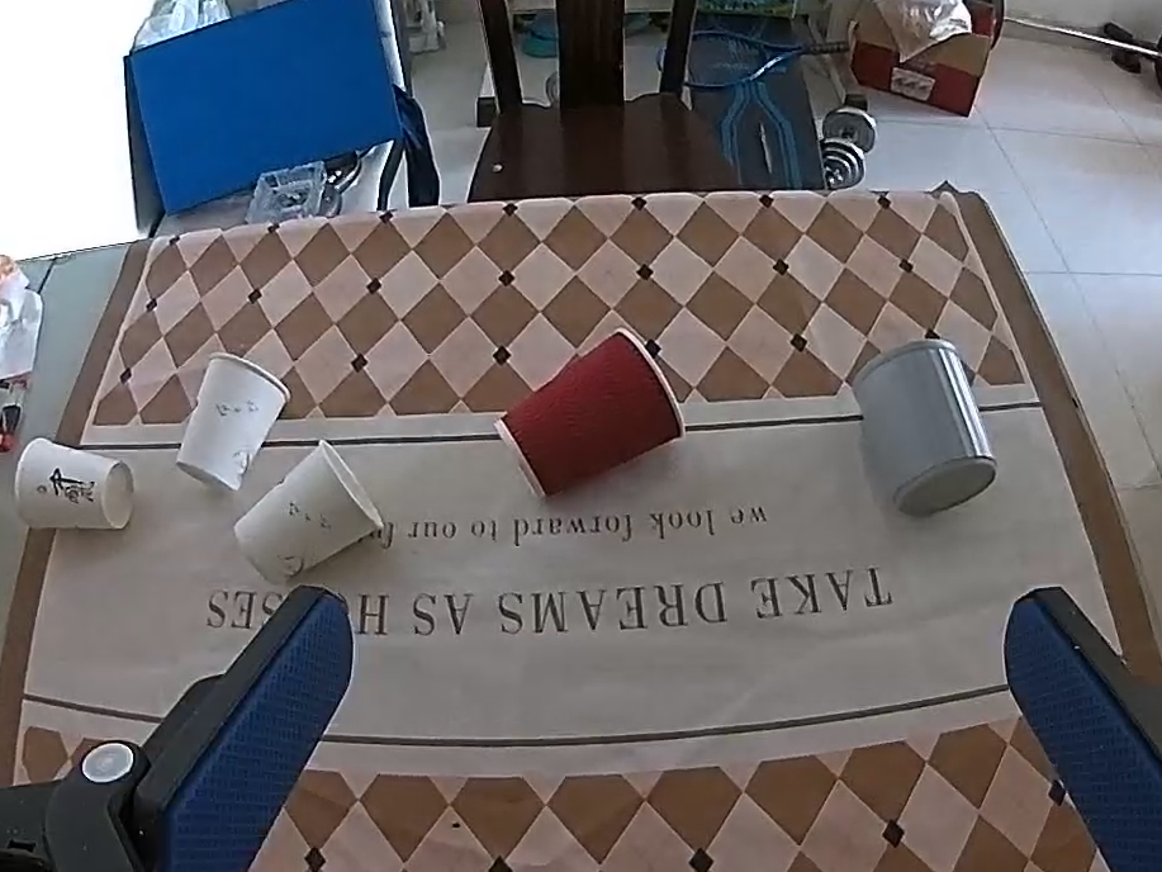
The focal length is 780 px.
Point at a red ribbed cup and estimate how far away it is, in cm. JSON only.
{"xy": [594, 412], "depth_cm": 50.4}
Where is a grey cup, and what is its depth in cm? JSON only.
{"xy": [924, 430], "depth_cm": 50.6}
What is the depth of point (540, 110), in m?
1.355
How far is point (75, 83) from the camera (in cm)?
82.5
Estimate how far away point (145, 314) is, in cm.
61.7
